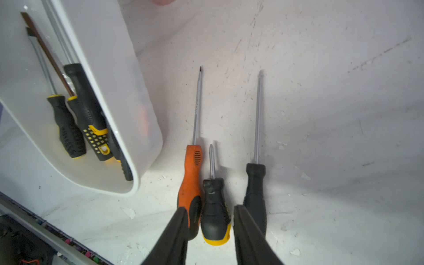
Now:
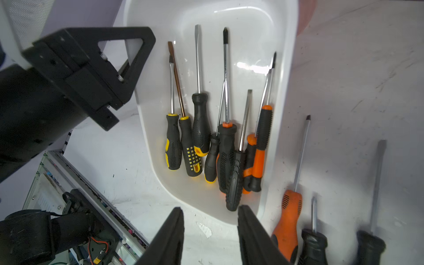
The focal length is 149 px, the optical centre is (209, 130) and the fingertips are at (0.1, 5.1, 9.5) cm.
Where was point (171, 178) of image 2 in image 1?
[77, 167]
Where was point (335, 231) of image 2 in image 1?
[234, 172]
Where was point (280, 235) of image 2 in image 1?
[180, 191]
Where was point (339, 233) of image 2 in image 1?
[237, 172]
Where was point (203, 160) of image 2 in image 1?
[109, 139]
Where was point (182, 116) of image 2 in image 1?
[70, 96]
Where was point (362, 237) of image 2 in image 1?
[248, 168]
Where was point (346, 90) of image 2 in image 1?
[228, 33]
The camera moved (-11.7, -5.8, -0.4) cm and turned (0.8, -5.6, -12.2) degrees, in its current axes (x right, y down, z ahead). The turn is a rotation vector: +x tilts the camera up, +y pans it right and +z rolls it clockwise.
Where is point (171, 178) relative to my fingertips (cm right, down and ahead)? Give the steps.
Match in image 1: (77, 167)
Lens distortion: small
Corrected for the turn = (77, 167) rotated by (-0.8, 5.6, 12.2) degrees = (96, 141)
Parallax in x = 96 - 171 = -75 px
Pixels from centre = 96 - 209 = -113 px
Depth = (focal length * move right - pixels from centre * move ahead) / parallax = (149 * (-11.7) - (-113) * (-0.4)) / (-75) = (-1743.3 - 45.2) / (-75) = -1788.5 / (-75) = 23.8 cm
Right of the camera ≈ -6.2 cm
Down from the camera ≈ 7.2 cm
Offset = (right, down, depth) - fingertips = (-6.2, 7.2, 23.8) - (0.1, 5.1, 9.5) = (-6.3, 2.1, 14.3) cm
Between the fingers? no
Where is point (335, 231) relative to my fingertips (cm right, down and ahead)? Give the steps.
Match in image 1: (234, 172)
Lens distortion: small
Corrected for the turn = (234, 172) rotated by (-0.8, 5.6, 12.2) degrees = (239, 181)
Parallax in x = 239 - 335 = -96 px
Pixels from centre = 239 - 209 = 30 px
Depth = (focal length * move right - pixels from centre * move ahead) / parallax = (149 * (-11.7) - 30 * (-0.4)) / (-96) = (-1743.3 - (-12)) / (-96) = -1731.3 / (-96) = 18.0 cm
Right of the camera ≈ 15.3 cm
Down from the camera ≈ 11.5 cm
Offset = (right, down, depth) - fingertips = (15.3, 11.5, 18.0) - (0.1, 5.1, 9.5) = (15.2, 6.4, 8.5) cm
Between the fingers? no
